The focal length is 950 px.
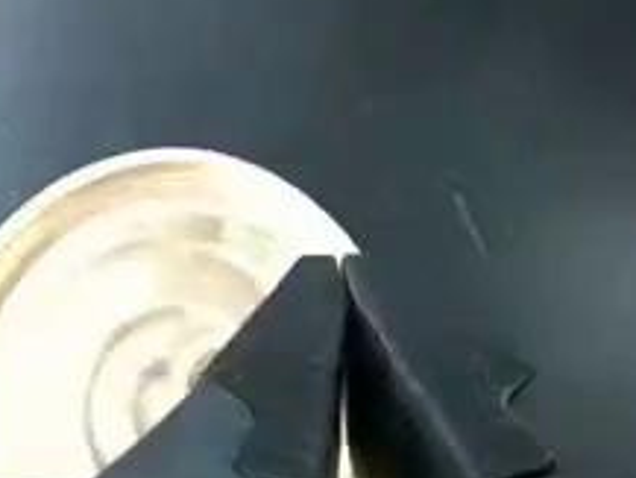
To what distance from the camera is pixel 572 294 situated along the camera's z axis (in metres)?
0.18

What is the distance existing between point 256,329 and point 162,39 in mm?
151

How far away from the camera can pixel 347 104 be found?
0.20m

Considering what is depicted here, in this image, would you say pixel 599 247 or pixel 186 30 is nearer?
pixel 599 247

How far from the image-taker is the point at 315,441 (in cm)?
6.6

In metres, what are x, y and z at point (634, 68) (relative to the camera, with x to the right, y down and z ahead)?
(0.062, -0.034, 0.187)

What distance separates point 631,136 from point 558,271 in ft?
0.10

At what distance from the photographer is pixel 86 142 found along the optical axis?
0.722 feet

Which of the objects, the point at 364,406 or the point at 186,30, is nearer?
the point at 364,406

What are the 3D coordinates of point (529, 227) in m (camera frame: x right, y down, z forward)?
(0.040, -0.003, 0.187)

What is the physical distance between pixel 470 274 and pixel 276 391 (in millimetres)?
120

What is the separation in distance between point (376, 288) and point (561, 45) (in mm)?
115

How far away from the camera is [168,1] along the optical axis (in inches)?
8.76

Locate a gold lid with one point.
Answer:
[124, 332]

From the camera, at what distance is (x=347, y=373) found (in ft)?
0.29

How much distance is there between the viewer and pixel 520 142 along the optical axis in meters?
0.19

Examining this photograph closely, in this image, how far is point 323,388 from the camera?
0.07 m
